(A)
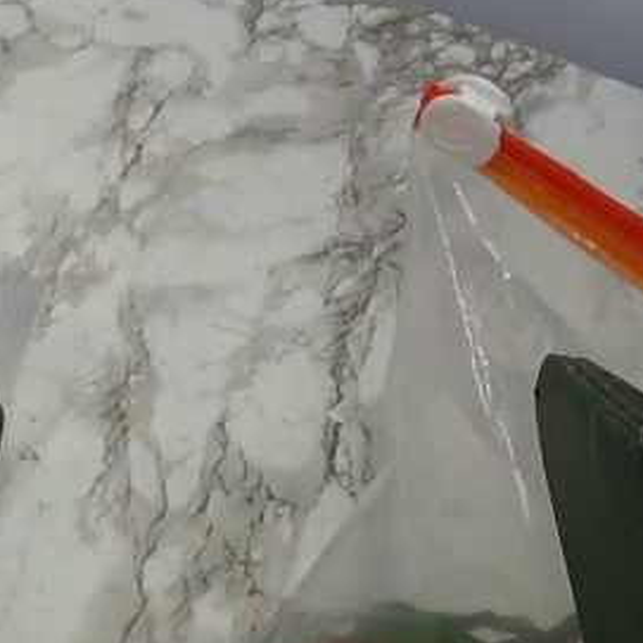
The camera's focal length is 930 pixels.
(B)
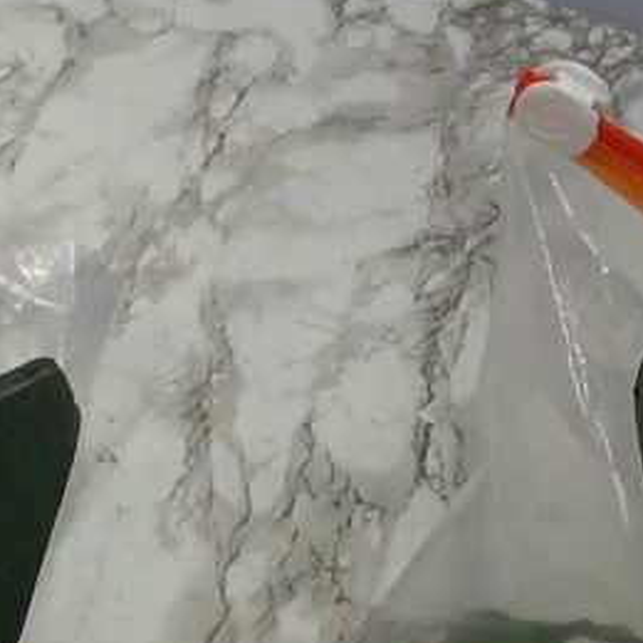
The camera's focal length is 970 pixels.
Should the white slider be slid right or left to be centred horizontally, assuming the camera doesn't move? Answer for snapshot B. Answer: left
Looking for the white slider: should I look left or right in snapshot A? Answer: right
